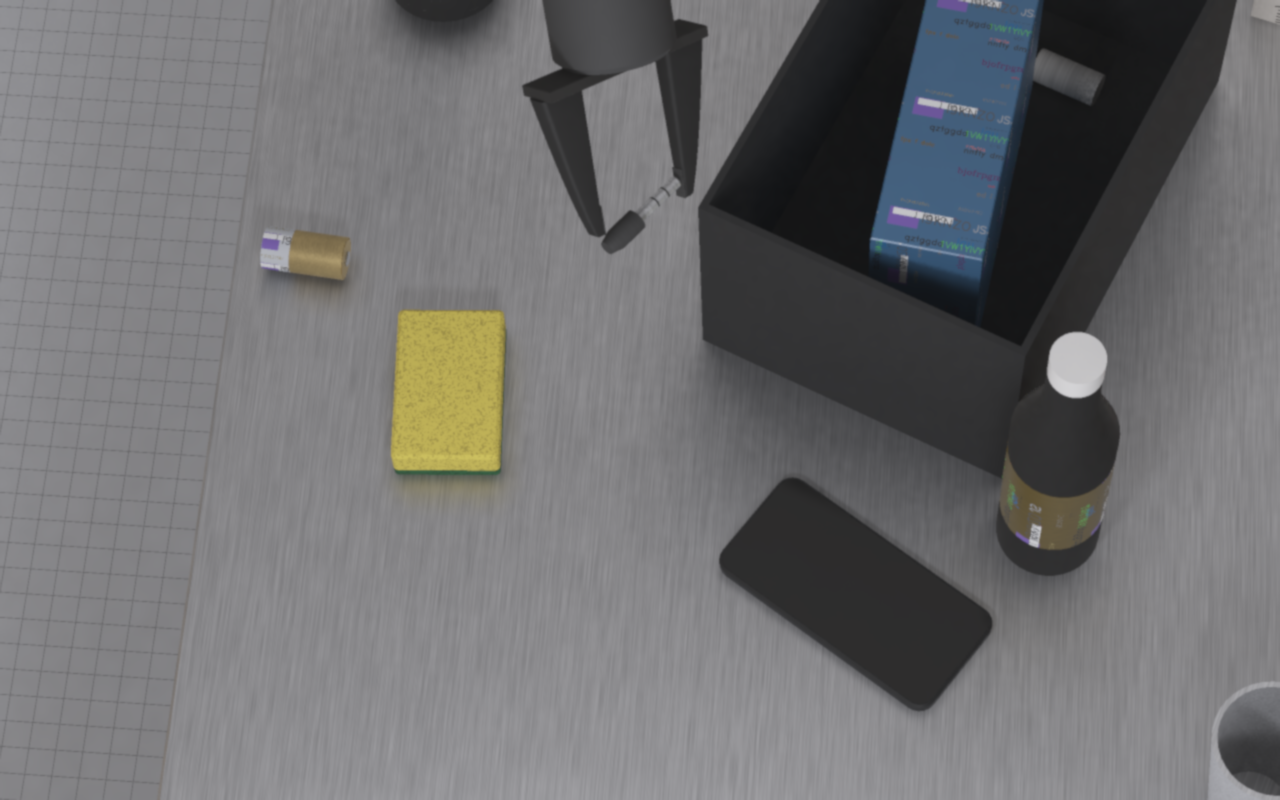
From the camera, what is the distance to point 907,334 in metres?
2.03

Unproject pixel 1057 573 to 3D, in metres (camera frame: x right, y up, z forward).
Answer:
(0.240, -0.100, 2.110)

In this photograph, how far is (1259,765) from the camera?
2.05 metres

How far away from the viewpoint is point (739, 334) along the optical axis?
2.15 metres

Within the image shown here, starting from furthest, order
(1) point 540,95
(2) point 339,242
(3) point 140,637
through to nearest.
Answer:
(3) point 140,637 → (2) point 339,242 → (1) point 540,95

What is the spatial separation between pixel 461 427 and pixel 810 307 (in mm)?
222

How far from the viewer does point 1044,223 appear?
86.79 inches

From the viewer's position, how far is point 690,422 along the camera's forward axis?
2161mm

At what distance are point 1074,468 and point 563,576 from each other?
320mm

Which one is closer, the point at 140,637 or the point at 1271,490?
the point at 1271,490

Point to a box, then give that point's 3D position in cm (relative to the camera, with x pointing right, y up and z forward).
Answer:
(955, 152), at (17.6, 13.8, 204.0)

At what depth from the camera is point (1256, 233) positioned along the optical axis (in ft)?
7.22

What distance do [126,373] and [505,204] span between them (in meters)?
0.91

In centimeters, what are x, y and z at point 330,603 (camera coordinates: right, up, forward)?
(-17.9, -11.8, 212.0)

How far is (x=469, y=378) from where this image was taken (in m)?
2.15

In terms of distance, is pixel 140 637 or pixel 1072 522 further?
pixel 140 637

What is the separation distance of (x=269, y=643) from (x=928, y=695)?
37.9 cm

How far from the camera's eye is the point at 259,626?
211.5 cm

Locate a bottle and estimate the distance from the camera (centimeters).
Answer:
(1059, 462), 197.8 centimeters
